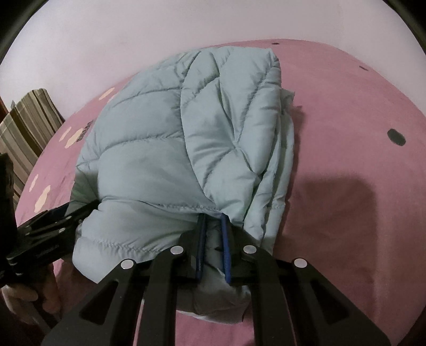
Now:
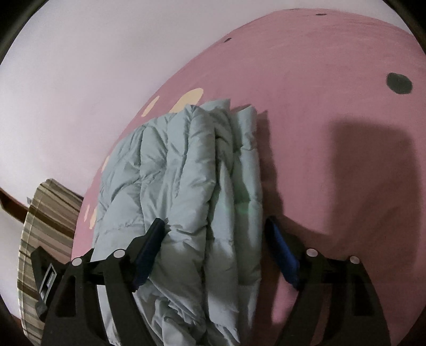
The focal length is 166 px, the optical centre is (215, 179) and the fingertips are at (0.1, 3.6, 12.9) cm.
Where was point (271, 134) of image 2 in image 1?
[301, 123]
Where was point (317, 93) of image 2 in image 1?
[341, 114]
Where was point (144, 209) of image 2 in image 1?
[187, 127]
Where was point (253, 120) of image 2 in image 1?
[290, 106]
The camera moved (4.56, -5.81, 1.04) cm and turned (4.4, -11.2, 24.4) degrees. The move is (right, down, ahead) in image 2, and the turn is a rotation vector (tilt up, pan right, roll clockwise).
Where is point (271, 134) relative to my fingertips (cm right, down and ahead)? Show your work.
Same point in image 1: (301, 123)
Lens distortion: too large to triangulate
Depth by eye ≈ 15.0 cm
Right of the camera ≈ 5.4 cm
Down from the camera ≈ -4.4 cm
Offset = (right, down, depth) − fingertips = (5.4, -4.4, 15.0) − (0.1, 3.6, 12.9) = (5.3, -8.0, 2.1) cm
If I closed now, would that point be between the fingertips? no
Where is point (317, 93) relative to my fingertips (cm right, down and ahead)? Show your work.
Same point in image 1: (341, 114)
Lens distortion: too large to triangulate
Depth by eye ≈ 13.3 cm
Right of the camera ≈ 10.9 cm
Down from the camera ≈ -9.2 cm
Offset = (right, down, depth) − fingertips = (10.9, -9.2, 13.3) − (0.1, 3.6, 12.9) = (10.8, -12.8, 0.4) cm
If I closed now, would that point be between the fingertips? no
